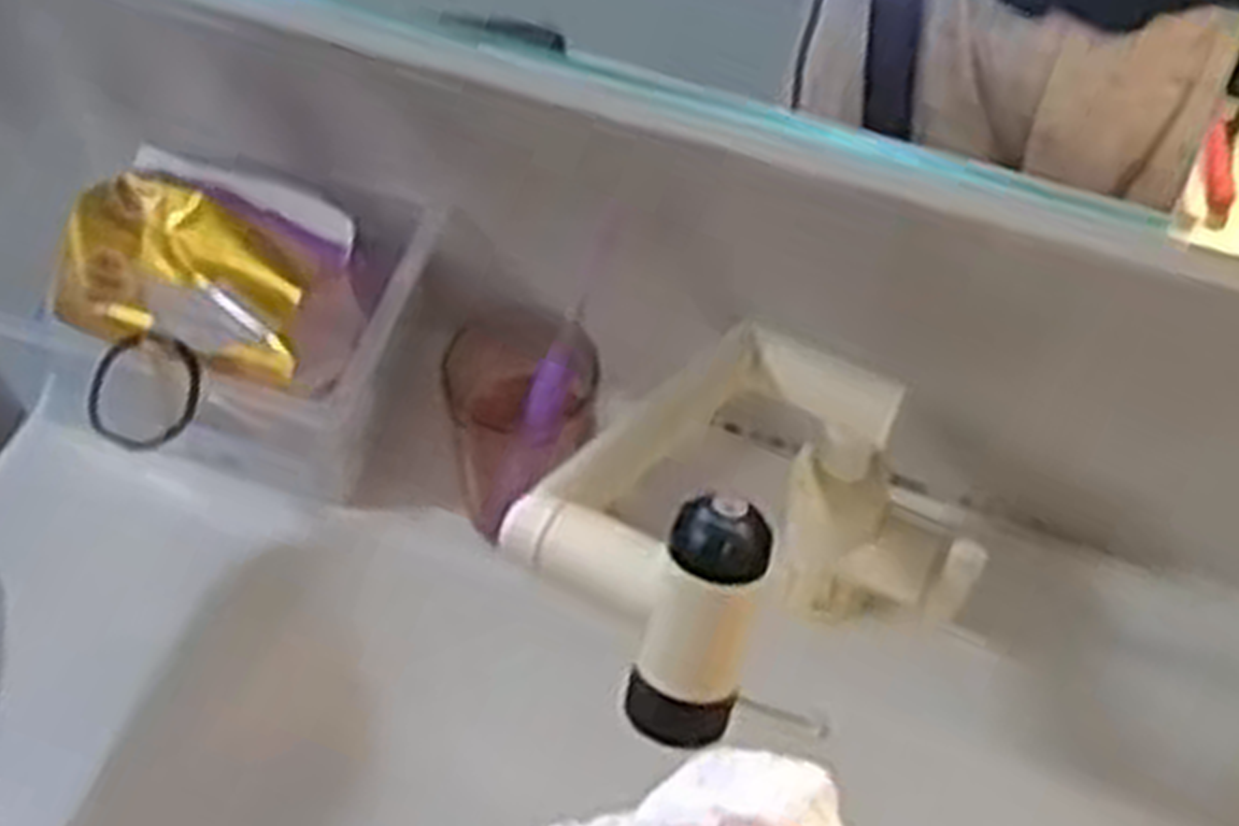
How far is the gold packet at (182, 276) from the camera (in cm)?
76.2
